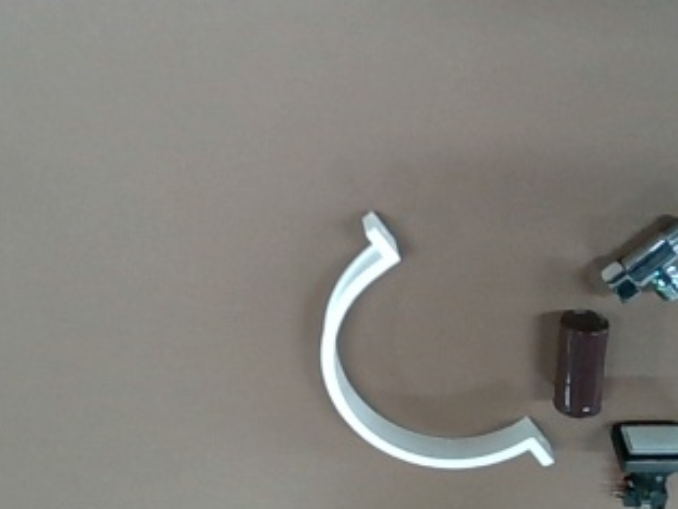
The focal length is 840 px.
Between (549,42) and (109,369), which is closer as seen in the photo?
(549,42)

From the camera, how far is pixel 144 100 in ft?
1.559

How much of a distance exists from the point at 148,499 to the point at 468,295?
264 mm

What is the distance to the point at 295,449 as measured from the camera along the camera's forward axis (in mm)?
562

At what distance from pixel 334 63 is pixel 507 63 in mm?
95

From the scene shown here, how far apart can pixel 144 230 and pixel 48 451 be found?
0.178 metres

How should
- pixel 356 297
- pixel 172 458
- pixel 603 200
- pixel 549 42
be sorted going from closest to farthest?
pixel 549 42
pixel 603 200
pixel 356 297
pixel 172 458

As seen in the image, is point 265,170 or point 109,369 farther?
point 109,369

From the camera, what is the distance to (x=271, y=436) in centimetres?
55.9

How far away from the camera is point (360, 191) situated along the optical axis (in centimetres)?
48.9

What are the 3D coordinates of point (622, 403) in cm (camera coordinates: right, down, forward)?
(18.5, 9.7, 53.7)

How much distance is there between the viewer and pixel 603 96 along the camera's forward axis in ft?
1.512

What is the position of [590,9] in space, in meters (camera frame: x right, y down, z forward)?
(0.135, -0.132, 0.443)

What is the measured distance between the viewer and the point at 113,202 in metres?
0.500

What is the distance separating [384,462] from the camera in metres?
0.563

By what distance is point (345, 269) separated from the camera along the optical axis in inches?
20.01

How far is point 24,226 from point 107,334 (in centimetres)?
8.3

